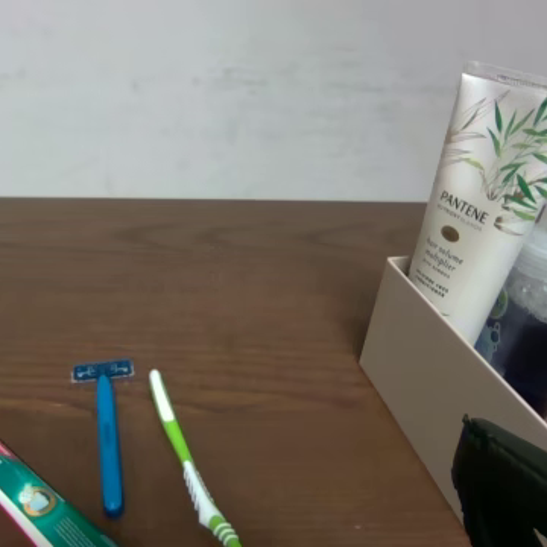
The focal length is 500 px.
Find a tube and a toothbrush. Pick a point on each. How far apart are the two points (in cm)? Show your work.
Tube: pixel (521, 113), depth: about 23.4 cm
Toothbrush: pixel (211, 518), depth: about 24.8 cm
Offset across the image: about 24.9 cm
Depth offset = 24.8 - 23.4 = 1.4 cm
Total distance = sqrt(offset across the image^2 + depth offset^2) = sqrt(24.9^2 + 1.4^2) = 24.9 cm
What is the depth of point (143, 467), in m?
0.284
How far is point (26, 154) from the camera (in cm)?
57.2
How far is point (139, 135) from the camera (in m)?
0.570
